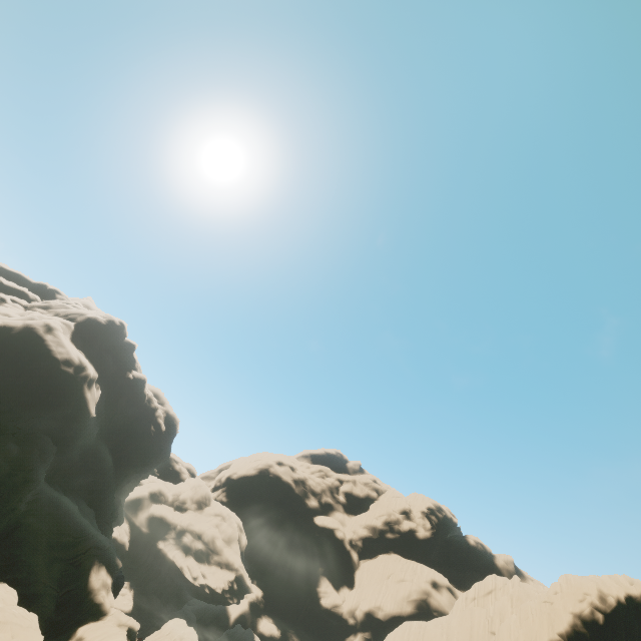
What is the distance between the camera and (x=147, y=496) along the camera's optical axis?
79812mm

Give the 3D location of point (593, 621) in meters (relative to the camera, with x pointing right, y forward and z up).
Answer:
(29.22, 34.31, -32.22)

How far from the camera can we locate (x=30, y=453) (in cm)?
3344

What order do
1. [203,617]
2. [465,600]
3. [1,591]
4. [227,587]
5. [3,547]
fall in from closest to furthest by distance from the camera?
[1,591]
[3,547]
[465,600]
[227,587]
[203,617]

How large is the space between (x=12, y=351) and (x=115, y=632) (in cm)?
3083

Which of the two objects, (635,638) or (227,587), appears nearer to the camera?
(635,638)

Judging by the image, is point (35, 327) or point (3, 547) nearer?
point (3, 547)

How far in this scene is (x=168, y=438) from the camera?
62969 mm

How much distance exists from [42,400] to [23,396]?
1754 millimetres

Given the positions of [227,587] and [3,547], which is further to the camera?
[227,587]

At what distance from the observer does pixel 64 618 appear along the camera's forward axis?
32.0 meters

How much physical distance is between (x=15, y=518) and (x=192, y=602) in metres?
58.2

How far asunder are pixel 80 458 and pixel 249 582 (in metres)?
48.5

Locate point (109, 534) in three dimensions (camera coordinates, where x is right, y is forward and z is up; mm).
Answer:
(-31863, 48438, -32317)

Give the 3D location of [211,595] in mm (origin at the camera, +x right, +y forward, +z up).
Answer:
(-20948, 61781, -52997)

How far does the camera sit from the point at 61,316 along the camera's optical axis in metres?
47.3

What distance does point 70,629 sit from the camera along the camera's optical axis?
103 feet

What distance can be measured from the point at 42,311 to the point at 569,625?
77.2 metres

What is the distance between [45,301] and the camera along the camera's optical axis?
168 ft

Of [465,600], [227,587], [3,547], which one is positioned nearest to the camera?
[3,547]

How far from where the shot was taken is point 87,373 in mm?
41250

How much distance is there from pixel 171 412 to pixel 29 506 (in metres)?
33.5

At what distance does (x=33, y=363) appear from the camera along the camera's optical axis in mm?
36156
